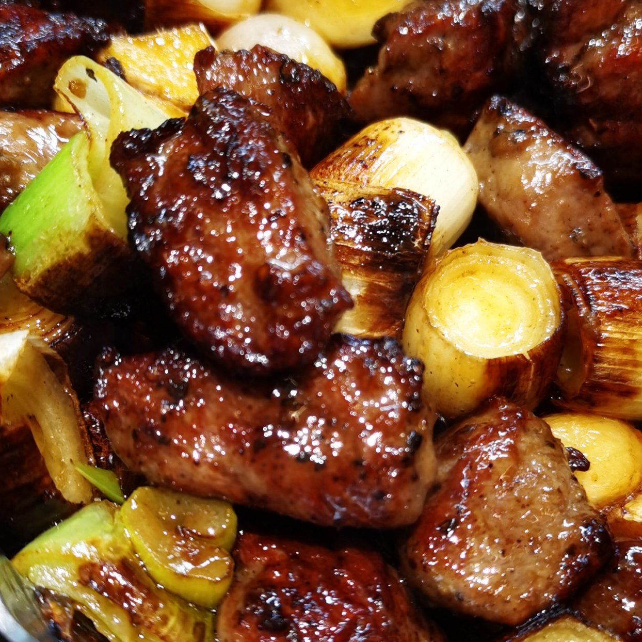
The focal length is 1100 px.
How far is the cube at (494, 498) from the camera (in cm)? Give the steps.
Endpoints: (442, 433), (550, 605)
Physical size ~ 3.2 cm
Apparent size = sqrt((550 - 442)**2 + (605 - 433)**2) = 203 px
Distance = focal length * physical size / apparent size = 1100 * 3.2 / 203 = 17.3 cm
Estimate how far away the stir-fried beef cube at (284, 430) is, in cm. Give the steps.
Endpoints: (98, 415), (435, 415)
Physical size ~ 5.2 cm
Apparent size = 435 - 98 = 337 px
Distance = focal length * physical size / apparent size = 1100 * 5.2 / 337 = 17.0 cm
